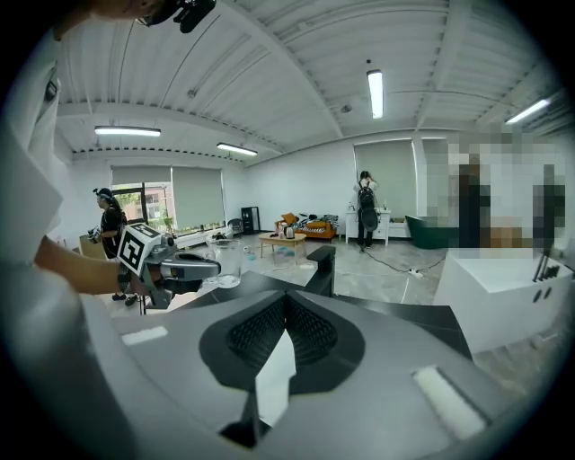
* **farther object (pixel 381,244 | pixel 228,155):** Pixel 228,155.
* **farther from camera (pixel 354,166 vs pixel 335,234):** Pixel 335,234.
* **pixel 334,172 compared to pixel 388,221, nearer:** Pixel 388,221.
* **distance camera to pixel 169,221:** 3.28 m.
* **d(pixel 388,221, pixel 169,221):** 5.77 m.
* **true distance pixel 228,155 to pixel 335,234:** 4.32 m.
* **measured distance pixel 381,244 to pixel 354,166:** 2.11 m.
